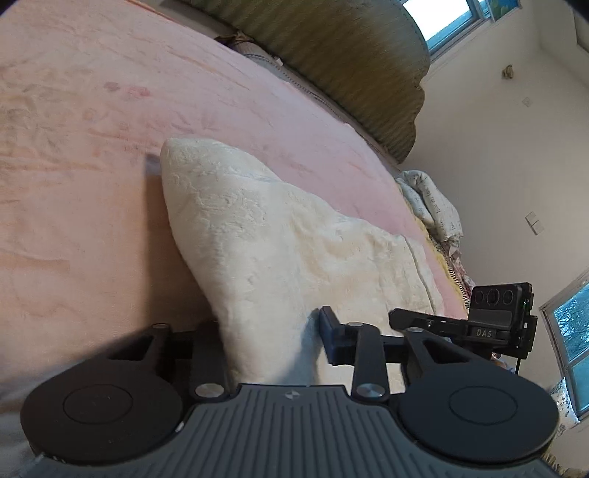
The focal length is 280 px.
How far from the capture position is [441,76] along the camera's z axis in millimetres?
1480

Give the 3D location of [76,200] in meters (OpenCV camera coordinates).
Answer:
(-0.105, -0.023, 0.103)

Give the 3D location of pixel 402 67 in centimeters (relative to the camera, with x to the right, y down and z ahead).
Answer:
(68.0, -111.5, 133.4)

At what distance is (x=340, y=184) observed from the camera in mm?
397

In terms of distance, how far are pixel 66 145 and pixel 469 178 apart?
2.289 m

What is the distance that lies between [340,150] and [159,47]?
1.268 ft

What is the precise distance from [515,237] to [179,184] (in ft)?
6.933

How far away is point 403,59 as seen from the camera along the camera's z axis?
4.205ft

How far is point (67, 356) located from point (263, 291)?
86 mm

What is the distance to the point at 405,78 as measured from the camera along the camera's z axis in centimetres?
141.4

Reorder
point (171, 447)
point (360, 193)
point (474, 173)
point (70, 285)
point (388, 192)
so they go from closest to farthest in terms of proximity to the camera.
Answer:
point (171, 447)
point (70, 285)
point (360, 193)
point (388, 192)
point (474, 173)

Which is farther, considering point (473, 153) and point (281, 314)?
point (473, 153)

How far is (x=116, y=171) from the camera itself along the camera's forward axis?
13.0 centimetres

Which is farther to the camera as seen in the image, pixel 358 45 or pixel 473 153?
pixel 473 153

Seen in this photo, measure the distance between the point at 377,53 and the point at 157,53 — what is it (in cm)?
145.7

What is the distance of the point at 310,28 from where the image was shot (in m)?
1.024

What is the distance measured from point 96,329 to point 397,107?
198.5 cm

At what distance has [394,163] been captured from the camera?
1.938 metres

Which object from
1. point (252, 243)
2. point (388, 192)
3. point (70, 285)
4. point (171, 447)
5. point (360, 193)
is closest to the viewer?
point (171, 447)

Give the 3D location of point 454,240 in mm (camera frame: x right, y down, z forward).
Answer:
(704, -33, 1048)

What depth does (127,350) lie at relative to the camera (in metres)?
0.073

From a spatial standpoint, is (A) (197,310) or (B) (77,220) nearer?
(B) (77,220)

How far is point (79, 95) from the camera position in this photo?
5.11 inches
